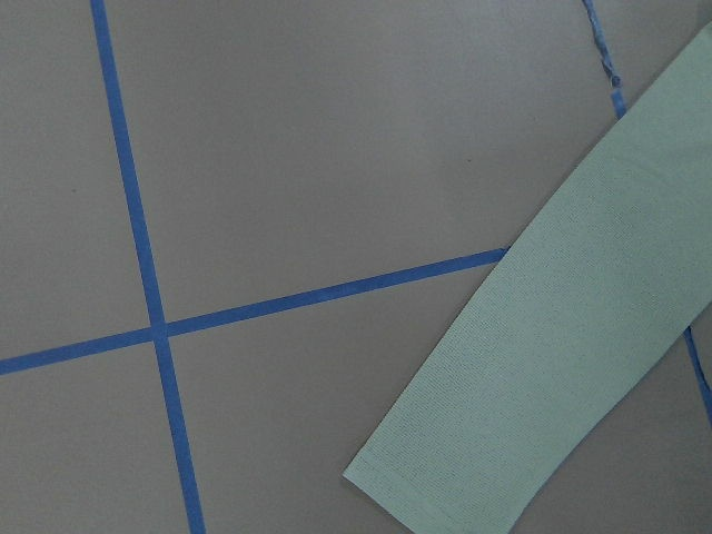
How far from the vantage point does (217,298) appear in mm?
379

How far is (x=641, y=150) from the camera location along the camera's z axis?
1.434ft

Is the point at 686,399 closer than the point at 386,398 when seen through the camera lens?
No

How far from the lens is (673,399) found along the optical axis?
1.346 feet

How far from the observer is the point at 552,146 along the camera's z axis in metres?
0.43

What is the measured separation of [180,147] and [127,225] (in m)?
0.07

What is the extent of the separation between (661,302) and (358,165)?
269mm

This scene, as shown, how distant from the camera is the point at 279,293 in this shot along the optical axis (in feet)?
1.26

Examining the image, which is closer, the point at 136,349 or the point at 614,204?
the point at 136,349

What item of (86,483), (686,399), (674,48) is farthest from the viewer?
(674,48)

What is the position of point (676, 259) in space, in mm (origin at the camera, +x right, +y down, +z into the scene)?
(265, -9, 427)

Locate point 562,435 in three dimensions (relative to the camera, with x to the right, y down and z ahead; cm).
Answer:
(15.7, 12.7, 39.5)

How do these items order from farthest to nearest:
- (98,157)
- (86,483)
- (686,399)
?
(686,399) → (98,157) → (86,483)

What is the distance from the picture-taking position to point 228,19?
0.41 metres

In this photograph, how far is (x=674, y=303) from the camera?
422mm

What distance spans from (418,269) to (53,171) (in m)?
0.28

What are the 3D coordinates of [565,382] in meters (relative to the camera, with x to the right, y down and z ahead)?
(0.162, 0.087, 0.401)

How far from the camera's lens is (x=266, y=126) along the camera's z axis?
1.315ft

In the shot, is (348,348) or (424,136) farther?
(424,136)

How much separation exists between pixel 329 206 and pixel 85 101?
0.20 meters

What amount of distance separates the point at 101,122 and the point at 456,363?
0.32 m

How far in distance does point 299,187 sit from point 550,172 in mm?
205

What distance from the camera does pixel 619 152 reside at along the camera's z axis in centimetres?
43.4
